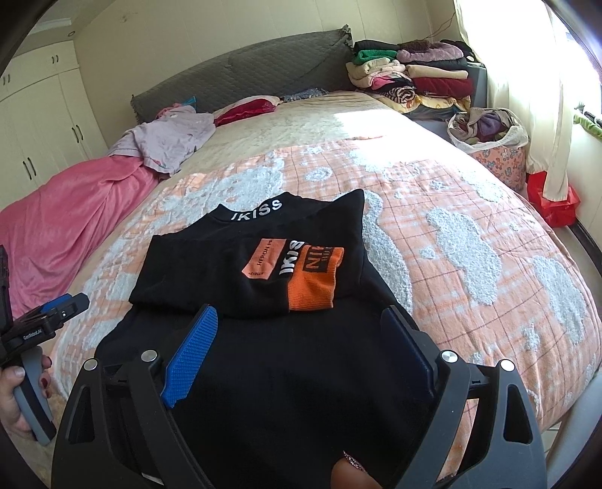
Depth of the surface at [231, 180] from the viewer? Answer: ~0.562 m.
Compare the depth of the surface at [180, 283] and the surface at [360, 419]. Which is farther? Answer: The surface at [180, 283].
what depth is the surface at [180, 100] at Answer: ~1.586 m.
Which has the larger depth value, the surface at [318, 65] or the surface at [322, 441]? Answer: The surface at [318, 65].
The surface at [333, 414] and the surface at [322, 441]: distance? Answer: ~0.027 m.
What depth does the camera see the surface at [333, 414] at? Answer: ~0.154 m.
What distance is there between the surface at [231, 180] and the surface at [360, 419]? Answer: ~0.567 m.
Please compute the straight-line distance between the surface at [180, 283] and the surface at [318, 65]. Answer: ~1.983 m.
